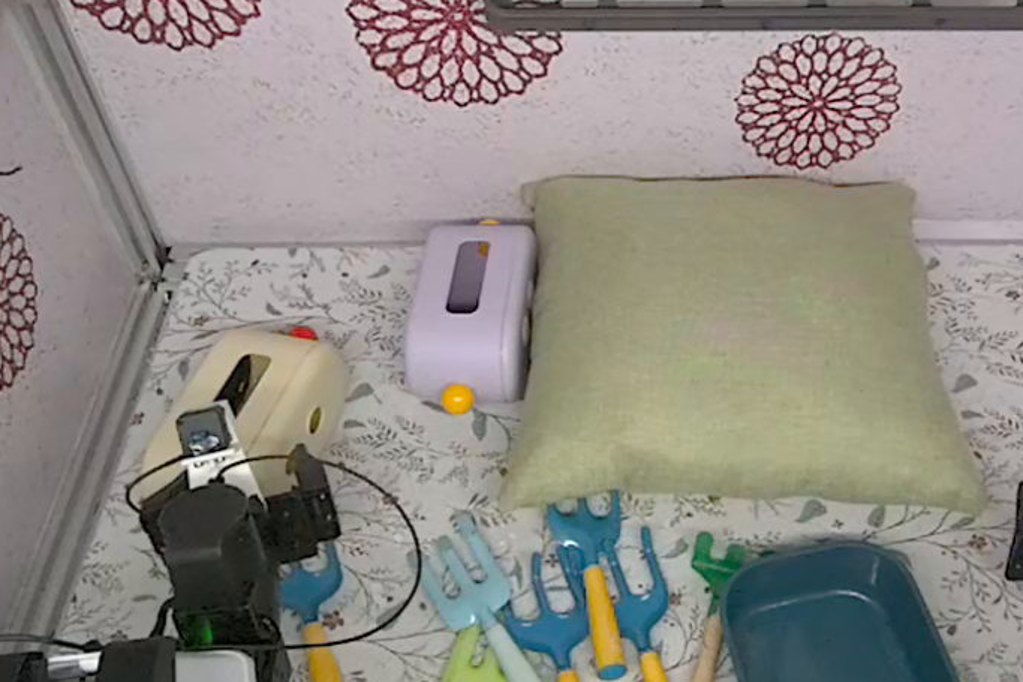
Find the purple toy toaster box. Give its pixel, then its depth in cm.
(469, 341), 104.8 cm
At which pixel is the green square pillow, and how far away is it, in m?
(722, 336), 0.982 m
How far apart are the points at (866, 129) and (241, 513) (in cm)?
76.3
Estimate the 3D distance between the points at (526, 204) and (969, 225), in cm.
50.4
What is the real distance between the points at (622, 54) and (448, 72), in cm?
17.5
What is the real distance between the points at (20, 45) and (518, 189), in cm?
49.5
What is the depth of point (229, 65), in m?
1.101
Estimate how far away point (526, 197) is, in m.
1.220
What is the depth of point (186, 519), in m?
0.727
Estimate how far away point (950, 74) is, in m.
1.131
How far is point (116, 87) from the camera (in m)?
1.111
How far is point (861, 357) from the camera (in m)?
0.980
